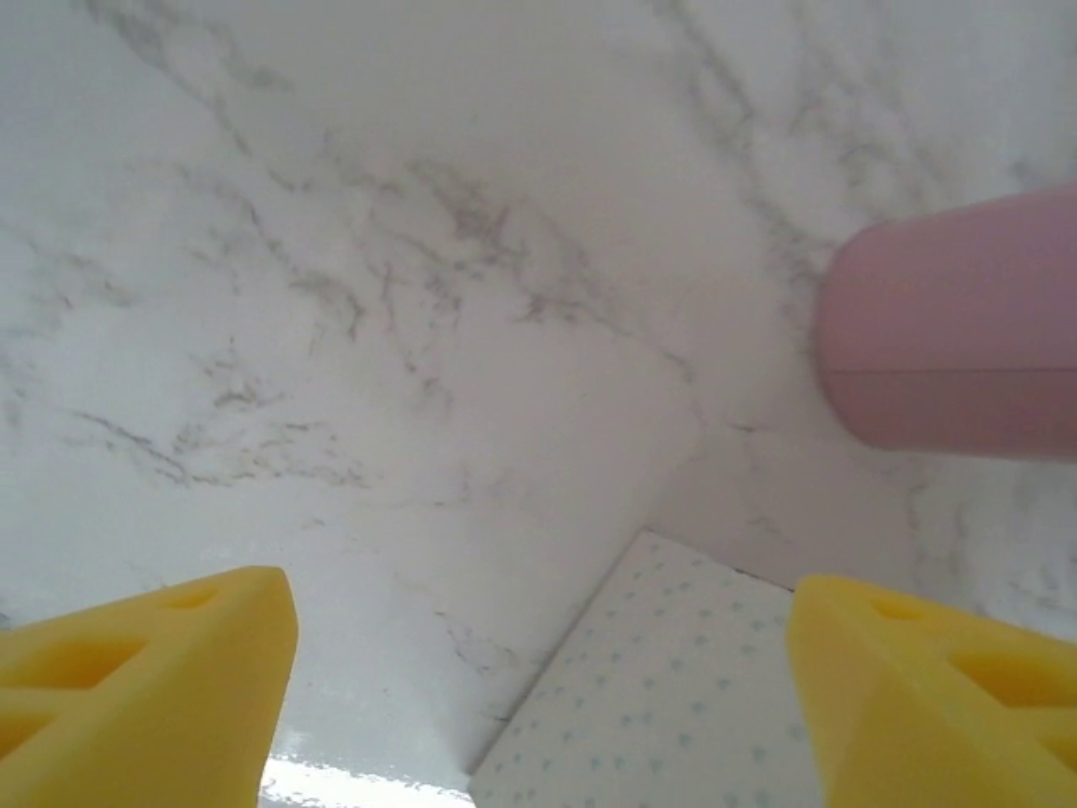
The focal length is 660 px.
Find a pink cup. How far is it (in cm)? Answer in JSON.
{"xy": [948, 324], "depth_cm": 23.1}
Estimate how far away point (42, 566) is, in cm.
18.0
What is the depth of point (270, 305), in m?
0.201
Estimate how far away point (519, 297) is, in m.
0.233
